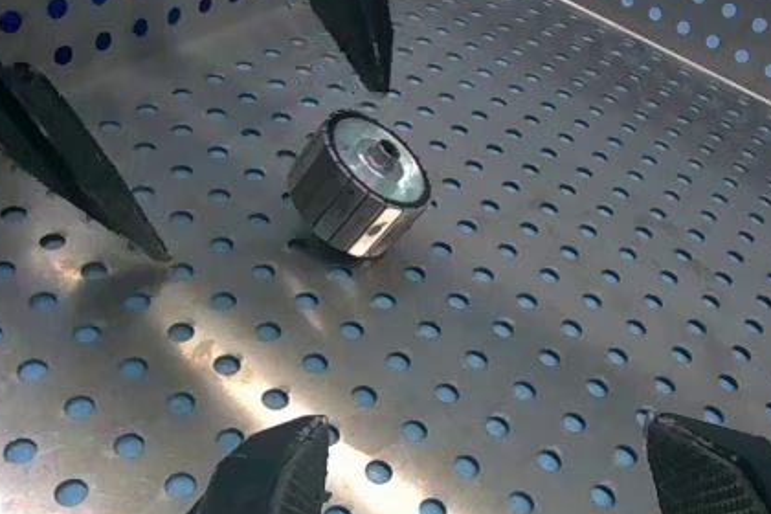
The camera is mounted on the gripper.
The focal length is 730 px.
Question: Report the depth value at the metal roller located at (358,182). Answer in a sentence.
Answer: In this image, the depth of the metal roller located at (358,182) is roughly 20.5 centimeters.

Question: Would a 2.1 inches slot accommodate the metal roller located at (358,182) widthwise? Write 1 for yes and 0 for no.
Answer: 1

